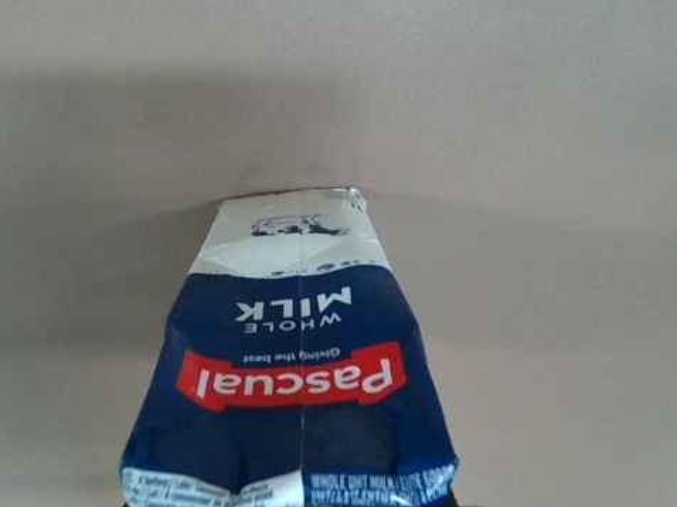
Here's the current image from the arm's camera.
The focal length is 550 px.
the milk at (300,398) camera depth: 4.7 inches
the spot at pixel (456,275) range from camera: 12.1 inches
